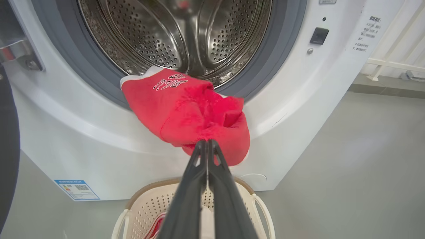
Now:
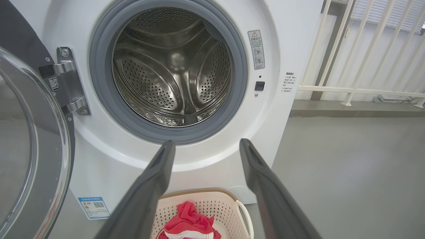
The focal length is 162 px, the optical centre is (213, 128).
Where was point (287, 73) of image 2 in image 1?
[370, 18]
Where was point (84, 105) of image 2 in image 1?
[30, 53]
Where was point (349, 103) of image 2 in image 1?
[376, 78]
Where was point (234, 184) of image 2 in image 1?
[249, 172]
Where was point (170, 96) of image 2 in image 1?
[173, 51]
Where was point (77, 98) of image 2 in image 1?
[13, 41]
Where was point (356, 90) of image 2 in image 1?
[388, 63]
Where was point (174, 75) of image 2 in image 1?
[178, 20]
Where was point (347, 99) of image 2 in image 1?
[375, 73]
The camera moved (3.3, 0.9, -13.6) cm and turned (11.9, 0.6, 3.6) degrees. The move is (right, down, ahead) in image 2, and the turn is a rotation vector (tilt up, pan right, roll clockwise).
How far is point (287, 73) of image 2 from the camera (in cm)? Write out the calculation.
In image 1: (370, 18)
Lens distortion: too large to triangulate
Depth by eye ≈ 37.1 cm
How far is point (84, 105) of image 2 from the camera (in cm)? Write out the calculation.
In image 1: (30, 53)
Lens distortion: too large to triangulate
Depth by eye ≈ 34.0 cm
